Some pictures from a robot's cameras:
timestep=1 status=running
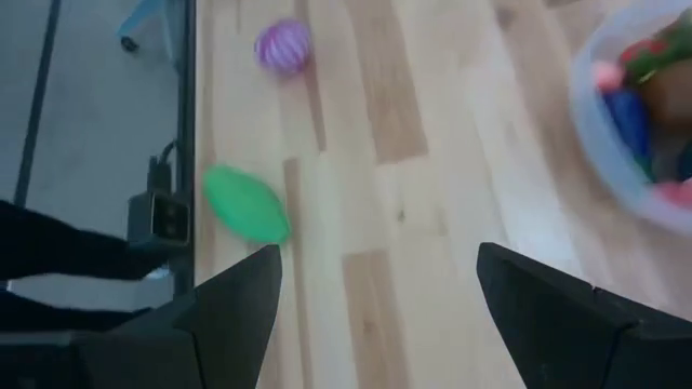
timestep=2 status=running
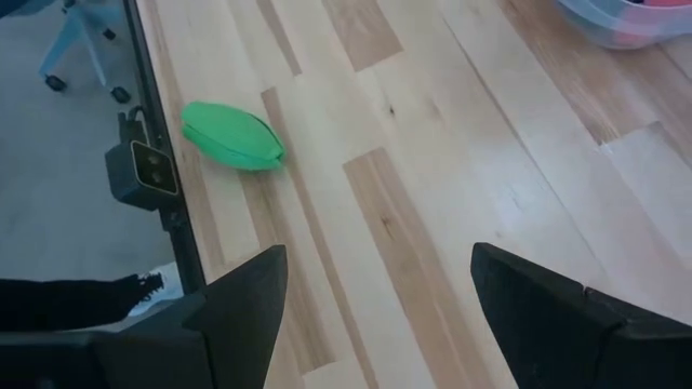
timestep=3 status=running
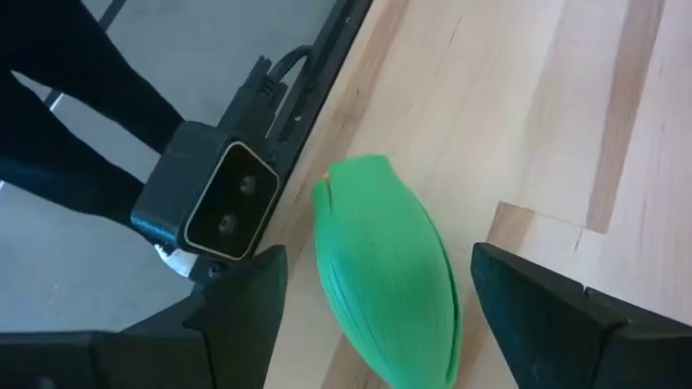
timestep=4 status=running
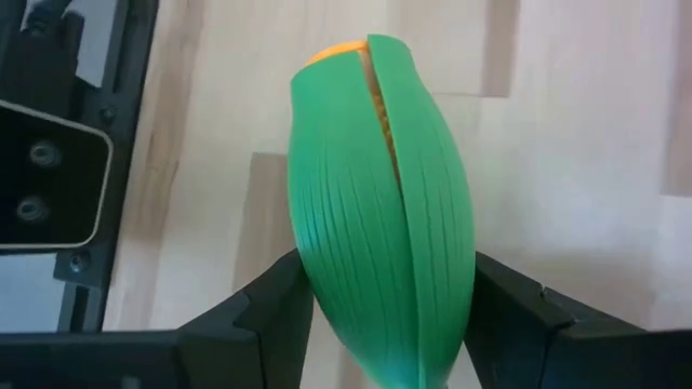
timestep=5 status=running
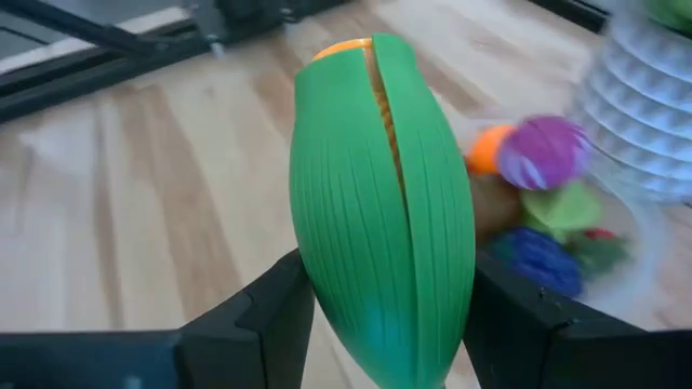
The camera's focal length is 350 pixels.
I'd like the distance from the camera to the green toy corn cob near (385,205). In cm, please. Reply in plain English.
Approximately 7.2cm.
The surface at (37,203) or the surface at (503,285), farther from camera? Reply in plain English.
I think the surface at (37,203).
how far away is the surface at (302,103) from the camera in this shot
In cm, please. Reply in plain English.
It's roughly 8.8cm from the lens.
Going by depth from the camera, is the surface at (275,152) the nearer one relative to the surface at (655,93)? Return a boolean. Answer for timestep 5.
false
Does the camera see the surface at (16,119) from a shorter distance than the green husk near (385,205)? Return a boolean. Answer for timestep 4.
false
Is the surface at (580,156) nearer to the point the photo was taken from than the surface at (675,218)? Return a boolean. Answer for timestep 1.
false
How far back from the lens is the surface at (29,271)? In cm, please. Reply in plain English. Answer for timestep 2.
I'd say 138.0cm.
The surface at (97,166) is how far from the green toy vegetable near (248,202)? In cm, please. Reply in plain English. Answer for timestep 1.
Roughly 163.2cm.
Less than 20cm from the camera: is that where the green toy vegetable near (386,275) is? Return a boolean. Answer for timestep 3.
true
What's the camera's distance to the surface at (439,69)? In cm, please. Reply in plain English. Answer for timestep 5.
The surface at (439,69) sits about 41.7cm away.
